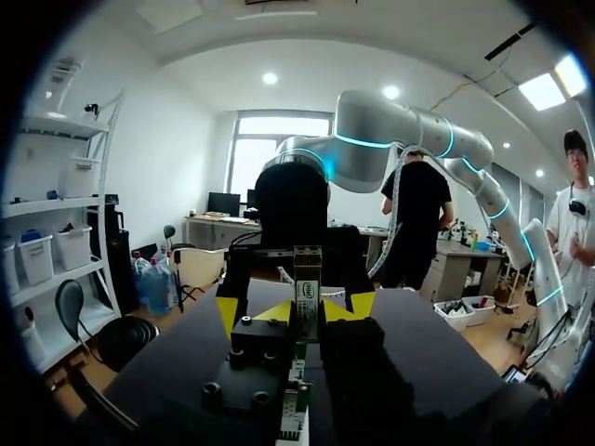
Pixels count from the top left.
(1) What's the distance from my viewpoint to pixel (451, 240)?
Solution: 7.8 ft
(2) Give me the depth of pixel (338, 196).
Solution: 9.8 ft
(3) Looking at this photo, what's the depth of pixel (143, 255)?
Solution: 5.3 ft
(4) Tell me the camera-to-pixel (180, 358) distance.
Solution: 0.8 ft
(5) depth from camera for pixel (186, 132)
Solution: 7.0 ft
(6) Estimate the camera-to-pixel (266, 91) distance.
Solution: 7.3 ft
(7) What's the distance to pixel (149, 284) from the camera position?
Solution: 4.0 ft
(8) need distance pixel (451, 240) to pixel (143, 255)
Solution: 13.4 ft
